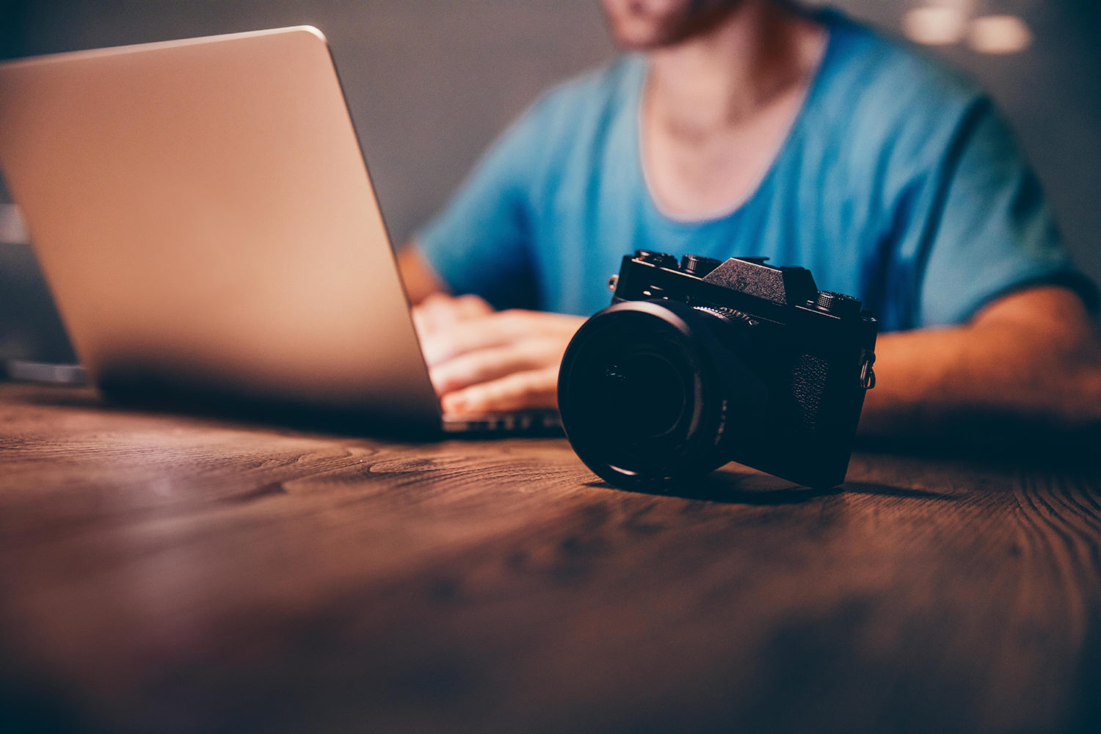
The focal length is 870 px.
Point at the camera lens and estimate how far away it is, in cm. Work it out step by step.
Pixel: (655, 392)
Opposite edges: (561, 407), (759, 379)
Apparent span = √((759 - 561)² + (407 - 379)²) = 200 px
Physical span ≈ 7.7 cm
Depth = focal length × physical span / apparent span = 870 × 7.7 / 200 = 33.5 cm
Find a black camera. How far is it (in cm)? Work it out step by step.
Pixel: (717, 373)
Opposite edges: (558, 382), (871, 365)
Apparent span = √((871 - 558)² + (382 - 365)²) = 313 px
Physical span ≈ 12.3 cm
Depth = focal length × physical span / apparent span = 870 × 12.3 / 313 = 34.2 cm
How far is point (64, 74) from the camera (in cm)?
39.5
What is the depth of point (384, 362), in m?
0.39
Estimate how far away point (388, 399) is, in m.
0.41
